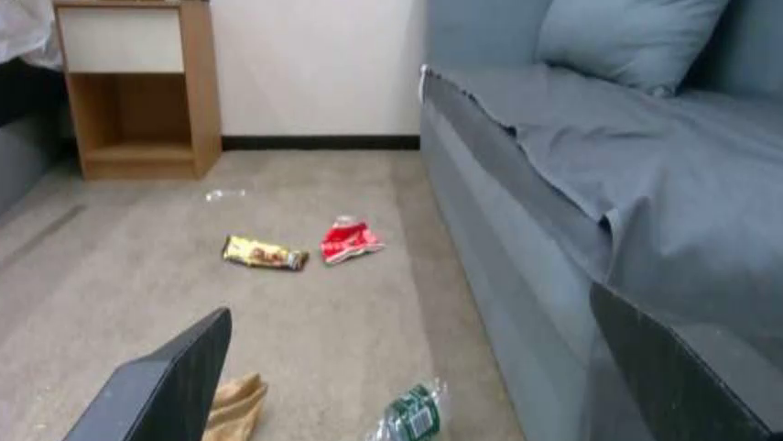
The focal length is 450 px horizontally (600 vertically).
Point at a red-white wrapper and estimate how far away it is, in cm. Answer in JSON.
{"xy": [351, 240], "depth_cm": 113.2}
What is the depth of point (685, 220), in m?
0.392
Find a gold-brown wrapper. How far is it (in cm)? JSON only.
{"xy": [265, 251], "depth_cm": 109.6}
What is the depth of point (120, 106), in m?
1.750
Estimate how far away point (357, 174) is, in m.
1.629
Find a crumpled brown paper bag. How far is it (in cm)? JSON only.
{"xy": [232, 415], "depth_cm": 63.5}
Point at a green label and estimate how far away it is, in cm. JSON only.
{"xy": [418, 420], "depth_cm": 59.9}
